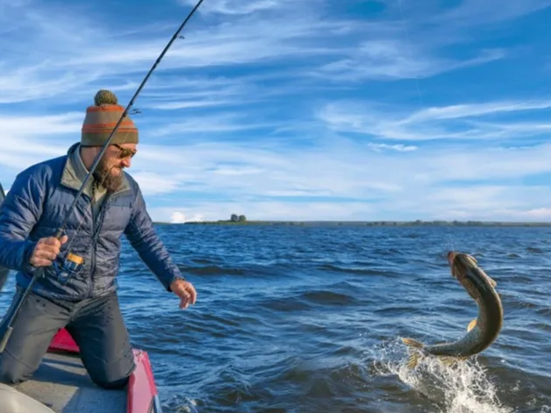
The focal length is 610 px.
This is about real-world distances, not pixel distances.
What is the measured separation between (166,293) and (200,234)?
52.4 metres

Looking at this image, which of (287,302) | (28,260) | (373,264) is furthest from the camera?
(373,264)

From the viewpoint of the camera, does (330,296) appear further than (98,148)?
Yes

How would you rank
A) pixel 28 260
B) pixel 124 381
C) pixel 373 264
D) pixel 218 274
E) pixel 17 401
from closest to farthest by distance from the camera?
pixel 17 401 → pixel 28 260 → pixel 124 381 → pixel 218 274 → pixel 373 264

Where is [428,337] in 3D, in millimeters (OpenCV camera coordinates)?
(2482, 2119, 9834)

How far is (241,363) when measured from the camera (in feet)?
26.8

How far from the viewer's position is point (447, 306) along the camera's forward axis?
13.0 meters

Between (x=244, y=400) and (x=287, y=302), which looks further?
(x=287, y=302)

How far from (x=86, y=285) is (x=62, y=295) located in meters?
0.17

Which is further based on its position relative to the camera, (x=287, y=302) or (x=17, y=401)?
(x=287, y=302)

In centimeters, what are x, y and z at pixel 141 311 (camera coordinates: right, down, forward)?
(-252, 198, 1146)

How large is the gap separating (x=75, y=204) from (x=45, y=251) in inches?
28.0

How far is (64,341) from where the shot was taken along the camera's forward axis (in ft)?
17.1

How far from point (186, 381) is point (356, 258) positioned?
21.1 m

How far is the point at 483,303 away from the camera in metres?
5.86

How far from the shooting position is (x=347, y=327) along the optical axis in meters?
10.7

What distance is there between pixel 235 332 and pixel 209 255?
1670 centimetres

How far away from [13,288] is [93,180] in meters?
12.5

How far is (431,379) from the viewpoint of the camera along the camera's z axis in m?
7.47

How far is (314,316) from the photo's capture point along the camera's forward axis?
38.6 ft

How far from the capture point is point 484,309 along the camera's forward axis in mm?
5849

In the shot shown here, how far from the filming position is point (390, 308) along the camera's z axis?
12803 millimetres

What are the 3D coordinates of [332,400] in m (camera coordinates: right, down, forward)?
(0.64, 2.15, 6.74)
